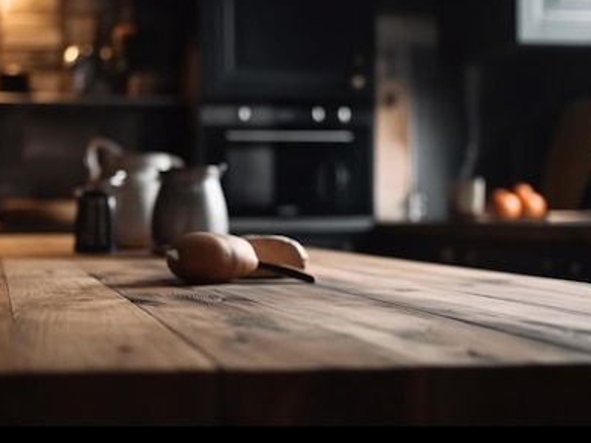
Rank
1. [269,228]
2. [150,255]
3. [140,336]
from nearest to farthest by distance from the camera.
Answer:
[140,336] < [150,255] < [269,228]

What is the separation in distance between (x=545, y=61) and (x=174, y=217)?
106 inches

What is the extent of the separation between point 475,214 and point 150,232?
70.2 inches

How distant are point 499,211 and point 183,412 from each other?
323 centimetres

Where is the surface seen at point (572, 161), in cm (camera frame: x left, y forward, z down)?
(-107, 419, -23)

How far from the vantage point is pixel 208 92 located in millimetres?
4053

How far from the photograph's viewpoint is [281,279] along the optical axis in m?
1.37

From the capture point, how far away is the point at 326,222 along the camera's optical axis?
413 cm

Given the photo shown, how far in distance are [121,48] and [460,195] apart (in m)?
1.54

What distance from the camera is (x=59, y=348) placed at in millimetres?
671

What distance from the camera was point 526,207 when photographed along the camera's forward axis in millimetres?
3767

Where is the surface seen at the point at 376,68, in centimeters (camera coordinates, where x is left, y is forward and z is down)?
(-33, 441, -63)

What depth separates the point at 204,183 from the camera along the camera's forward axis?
210 cm

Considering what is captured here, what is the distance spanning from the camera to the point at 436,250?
359cm

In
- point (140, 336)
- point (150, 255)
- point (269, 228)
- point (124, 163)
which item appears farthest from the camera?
point (269, 228)

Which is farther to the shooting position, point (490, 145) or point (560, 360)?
point (490, 145)

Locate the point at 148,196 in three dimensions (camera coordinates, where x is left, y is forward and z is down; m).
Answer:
(0.33, 2.41, -0.06)

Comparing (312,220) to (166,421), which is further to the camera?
(312,220)

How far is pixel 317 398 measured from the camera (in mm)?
597

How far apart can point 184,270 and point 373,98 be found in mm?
3033

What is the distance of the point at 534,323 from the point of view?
0.86 m

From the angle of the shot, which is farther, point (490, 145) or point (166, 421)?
point (490, 145)

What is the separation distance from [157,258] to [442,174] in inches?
112
